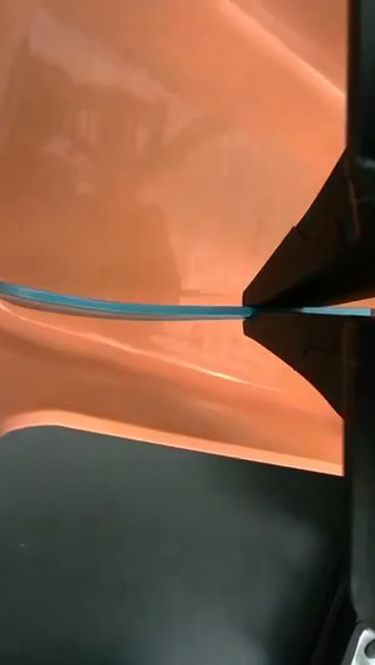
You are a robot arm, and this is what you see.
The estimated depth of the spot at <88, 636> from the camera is 14 cm.
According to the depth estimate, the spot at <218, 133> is 14 cm from the camera.
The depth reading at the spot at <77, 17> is 12 cm.
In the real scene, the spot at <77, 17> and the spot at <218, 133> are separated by 5 cm, point to point.
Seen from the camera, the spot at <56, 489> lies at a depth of 13 cm.
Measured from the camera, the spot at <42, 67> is 11 cm away.
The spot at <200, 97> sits 14 cm from the camera.
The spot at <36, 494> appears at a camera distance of 13 cm.
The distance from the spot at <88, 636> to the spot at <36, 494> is 6 cm.
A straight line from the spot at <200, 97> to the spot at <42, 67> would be 5 cm long.
